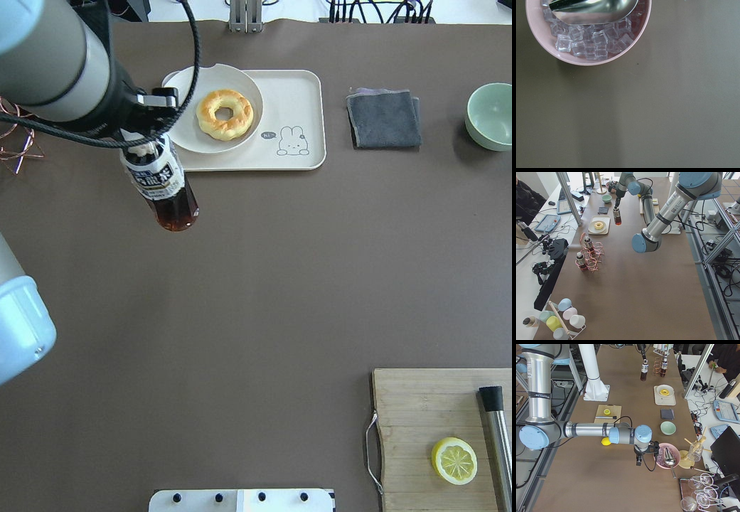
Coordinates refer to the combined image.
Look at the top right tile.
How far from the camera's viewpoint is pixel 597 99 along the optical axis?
0.351 m

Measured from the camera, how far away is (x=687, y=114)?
341mm

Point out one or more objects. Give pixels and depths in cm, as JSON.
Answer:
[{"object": "metal scoop", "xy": [596, 9], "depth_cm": 25.2}]

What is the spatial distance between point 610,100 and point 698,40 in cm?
22.4

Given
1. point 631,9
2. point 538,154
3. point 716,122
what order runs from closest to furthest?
1. point 631,9
2. point 716,122
3. point 538,154

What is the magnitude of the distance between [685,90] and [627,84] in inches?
4.85

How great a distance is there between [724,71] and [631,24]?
0.215 m

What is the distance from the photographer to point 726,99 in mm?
336

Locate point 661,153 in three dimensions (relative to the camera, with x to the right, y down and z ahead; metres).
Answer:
(0.070, 0.149, 0.345)

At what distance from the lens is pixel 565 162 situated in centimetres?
35.7

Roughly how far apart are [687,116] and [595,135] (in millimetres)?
202

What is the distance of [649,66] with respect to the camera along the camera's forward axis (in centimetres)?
34.4

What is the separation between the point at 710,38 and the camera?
33.7 cm

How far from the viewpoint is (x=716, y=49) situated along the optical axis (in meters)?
0.336

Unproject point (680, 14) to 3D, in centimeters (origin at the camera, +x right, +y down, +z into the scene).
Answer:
(10.9, -14.5, 33.9)

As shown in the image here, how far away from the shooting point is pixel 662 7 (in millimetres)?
341

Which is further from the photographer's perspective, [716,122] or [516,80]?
[516,80]
